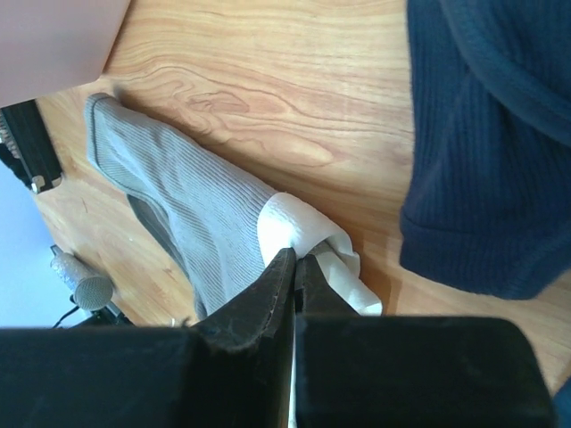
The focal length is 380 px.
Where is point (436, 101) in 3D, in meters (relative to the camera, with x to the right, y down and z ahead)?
(0.043, -0.032, 0.104)

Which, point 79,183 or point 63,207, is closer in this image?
point 79,183

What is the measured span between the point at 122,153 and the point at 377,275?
0.199 m

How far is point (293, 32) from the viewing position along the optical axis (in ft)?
0.464

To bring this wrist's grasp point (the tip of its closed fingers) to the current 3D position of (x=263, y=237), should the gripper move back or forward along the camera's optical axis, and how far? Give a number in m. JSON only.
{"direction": "forward", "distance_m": 0.024}

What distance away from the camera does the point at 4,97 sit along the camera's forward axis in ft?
0.759

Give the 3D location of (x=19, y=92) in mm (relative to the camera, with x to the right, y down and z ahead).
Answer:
(-157, -72, 235)

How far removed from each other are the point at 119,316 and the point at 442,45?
0.676 meters

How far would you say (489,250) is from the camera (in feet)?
0.311

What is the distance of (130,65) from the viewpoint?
0.247 metres

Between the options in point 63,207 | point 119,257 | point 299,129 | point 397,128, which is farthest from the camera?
point 63,207

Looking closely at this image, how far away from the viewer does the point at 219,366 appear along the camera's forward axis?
0.148 feet

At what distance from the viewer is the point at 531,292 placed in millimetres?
87

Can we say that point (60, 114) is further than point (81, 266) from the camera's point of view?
No

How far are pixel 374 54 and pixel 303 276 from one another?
0.074 metres

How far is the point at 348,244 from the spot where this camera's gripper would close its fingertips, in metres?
0.023

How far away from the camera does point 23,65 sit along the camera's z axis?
0.689 feet

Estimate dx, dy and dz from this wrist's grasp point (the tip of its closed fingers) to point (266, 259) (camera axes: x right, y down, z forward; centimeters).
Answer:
(-1.3, 0.4, 2.8)

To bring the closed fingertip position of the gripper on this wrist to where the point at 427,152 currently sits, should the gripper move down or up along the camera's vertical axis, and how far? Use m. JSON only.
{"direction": "up", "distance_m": 0.036}

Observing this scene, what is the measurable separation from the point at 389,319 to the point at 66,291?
1.104 metres

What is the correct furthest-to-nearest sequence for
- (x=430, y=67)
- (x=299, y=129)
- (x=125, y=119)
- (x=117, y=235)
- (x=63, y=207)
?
(x=63, y=207)
(x=117, y=235)
(x=125, y=119)
(x=299, y=129)
(x=430, y=67)

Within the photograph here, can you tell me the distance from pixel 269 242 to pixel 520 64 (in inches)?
4.61

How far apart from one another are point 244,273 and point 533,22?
17.8cm

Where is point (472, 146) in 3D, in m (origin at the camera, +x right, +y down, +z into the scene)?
(0.046, -0.016, 0.090)

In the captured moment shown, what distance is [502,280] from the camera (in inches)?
3.54

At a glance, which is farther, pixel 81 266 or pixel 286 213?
pixel 81 266

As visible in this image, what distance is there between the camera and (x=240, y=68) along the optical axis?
6.75 inches
